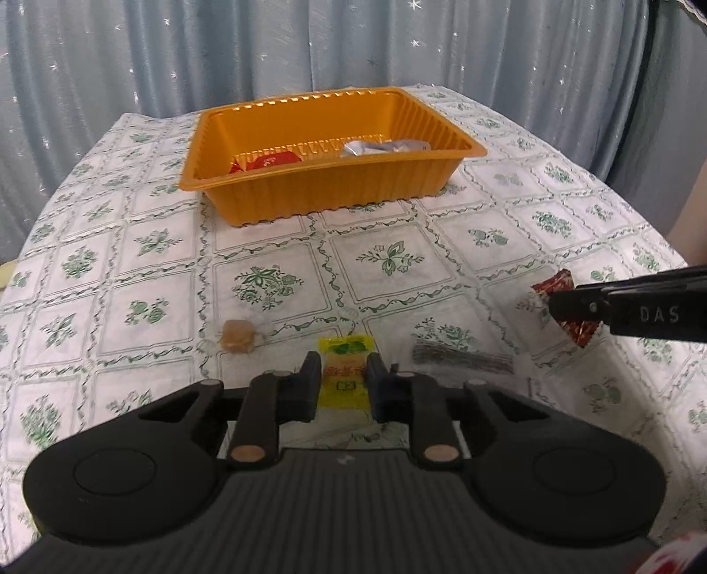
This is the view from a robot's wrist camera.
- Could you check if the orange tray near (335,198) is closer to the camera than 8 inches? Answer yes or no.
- no
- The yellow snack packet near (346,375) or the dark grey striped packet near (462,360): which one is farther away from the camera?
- The dark grey striped packet is deeper.
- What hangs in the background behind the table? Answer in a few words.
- A bluish-grey curtain with stars
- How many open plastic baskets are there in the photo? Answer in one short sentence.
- There is one open plastic basket.
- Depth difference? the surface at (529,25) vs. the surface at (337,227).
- I'd say 12.2 inches.
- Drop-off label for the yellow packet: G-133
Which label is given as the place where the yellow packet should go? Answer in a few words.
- Label G-133
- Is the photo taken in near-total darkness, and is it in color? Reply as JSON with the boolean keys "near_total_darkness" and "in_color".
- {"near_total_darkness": false, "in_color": true}
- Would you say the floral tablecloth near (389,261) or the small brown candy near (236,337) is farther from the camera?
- It's the floral tablecloth.
